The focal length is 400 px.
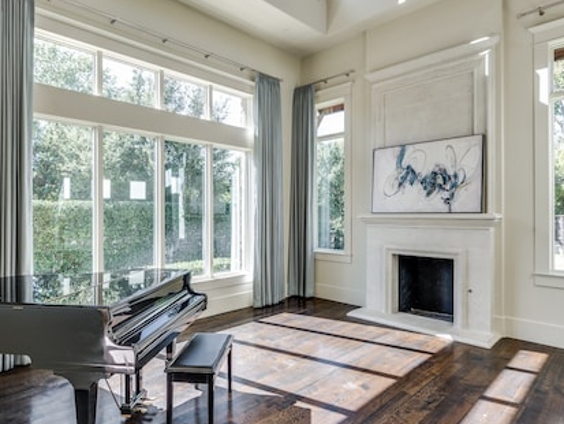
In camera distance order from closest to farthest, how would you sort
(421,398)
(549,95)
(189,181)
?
(421,398)
(549,95)
(189,181)

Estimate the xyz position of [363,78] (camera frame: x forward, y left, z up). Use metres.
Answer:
(5.66, -1.13, 1.85)

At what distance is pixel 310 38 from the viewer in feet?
18.9

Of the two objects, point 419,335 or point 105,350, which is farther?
point 419,335

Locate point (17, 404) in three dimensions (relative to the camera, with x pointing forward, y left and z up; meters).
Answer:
(2.64, 1.83, -1.33)

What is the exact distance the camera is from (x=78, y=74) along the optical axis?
13.0ft

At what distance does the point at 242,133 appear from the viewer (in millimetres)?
5571

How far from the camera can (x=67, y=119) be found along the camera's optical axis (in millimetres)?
3806

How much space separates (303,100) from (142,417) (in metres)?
4.88

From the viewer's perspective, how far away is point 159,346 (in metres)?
2.27

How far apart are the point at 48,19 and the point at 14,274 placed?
7.69ft

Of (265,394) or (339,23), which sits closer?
(265,394)

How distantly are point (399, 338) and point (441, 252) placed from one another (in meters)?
1.12

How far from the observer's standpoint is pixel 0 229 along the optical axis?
319cm

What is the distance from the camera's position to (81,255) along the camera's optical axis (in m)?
3.91

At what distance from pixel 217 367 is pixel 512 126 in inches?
156

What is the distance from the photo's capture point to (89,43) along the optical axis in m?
3.94

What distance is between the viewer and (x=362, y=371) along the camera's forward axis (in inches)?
132

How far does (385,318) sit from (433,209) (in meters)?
1.43

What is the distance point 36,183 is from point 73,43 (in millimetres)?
1447

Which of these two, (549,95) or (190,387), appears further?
(549,95)

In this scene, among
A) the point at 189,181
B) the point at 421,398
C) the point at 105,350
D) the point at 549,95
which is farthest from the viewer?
the point at 189,181

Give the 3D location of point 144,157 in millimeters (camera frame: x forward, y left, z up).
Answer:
(4508, 1585, 614)
